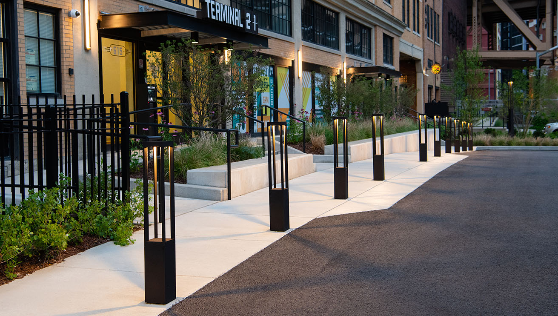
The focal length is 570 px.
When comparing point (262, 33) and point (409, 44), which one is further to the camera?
point (409, 44)

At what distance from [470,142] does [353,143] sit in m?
8.81

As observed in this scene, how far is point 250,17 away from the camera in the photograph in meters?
17.4

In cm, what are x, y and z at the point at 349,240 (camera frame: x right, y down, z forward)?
(84, 98, 684)

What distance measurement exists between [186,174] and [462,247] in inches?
215

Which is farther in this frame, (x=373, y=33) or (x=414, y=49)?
(x=414, y=49)

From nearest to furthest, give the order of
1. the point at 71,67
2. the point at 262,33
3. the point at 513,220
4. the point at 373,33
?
the point at 513,220
the point at 71,67
the point at 262,33
the point at 373,33

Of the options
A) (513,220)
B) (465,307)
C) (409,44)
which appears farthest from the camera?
(409,44)

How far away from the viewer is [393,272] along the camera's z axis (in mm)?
5452

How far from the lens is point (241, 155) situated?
497 inches

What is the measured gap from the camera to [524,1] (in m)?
66.3

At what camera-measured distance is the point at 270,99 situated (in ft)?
75.9

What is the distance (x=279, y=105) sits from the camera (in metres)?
23.8

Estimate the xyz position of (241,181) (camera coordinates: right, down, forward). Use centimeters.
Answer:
(-68, 43, 1045)

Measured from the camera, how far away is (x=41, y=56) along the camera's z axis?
12.4m

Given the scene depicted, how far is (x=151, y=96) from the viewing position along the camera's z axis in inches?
609

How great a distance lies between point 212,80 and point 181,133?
138 centimetres

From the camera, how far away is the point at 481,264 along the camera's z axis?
225 inches

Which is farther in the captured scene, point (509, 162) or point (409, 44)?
point (409, 44)

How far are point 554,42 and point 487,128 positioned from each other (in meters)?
35.3

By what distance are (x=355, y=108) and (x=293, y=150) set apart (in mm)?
7871

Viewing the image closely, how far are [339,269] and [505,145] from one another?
2251 centimetres

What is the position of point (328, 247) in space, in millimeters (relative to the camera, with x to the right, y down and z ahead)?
(558, 1008, 6496)
